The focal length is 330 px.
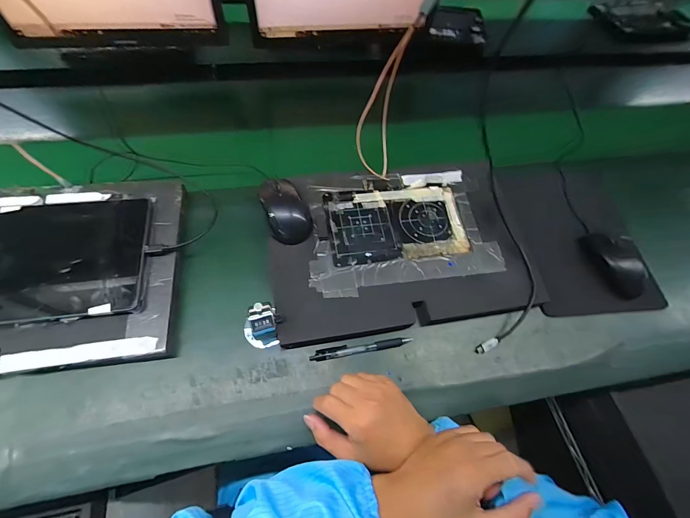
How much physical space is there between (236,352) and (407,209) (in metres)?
0.327

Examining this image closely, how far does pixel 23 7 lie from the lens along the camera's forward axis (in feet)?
1.746

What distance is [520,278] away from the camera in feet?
1.590

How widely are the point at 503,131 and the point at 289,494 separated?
1.919ft

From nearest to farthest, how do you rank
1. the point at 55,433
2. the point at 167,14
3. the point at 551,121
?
the point at 55,433, the point at 551,121, the point at 167,14

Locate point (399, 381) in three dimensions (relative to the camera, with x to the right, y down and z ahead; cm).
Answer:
(7.1, 16.2, 43.3)

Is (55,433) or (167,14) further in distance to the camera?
(167,14)

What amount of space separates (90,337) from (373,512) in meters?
0.374

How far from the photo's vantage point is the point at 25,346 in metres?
0.389

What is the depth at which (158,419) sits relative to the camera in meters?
0.390

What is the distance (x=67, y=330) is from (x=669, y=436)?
39.43 inches

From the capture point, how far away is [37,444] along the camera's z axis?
373mm

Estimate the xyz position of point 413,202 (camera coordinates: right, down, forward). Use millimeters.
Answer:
(110, -91, 527)

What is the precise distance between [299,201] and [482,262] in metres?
0.288

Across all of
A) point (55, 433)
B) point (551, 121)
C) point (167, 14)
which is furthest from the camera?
point (167, 14)

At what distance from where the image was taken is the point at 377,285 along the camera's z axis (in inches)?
18.20

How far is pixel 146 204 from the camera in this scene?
1.549 feet

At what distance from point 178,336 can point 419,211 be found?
391 millimetres

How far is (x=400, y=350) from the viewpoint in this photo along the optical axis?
44.4cm

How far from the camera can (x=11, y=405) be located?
39.3 cm

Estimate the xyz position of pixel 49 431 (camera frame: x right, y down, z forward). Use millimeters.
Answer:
(-341, 199, 380)

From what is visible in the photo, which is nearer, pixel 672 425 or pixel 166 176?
pixel 166 176

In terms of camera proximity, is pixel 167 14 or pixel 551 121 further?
pixel 167 14
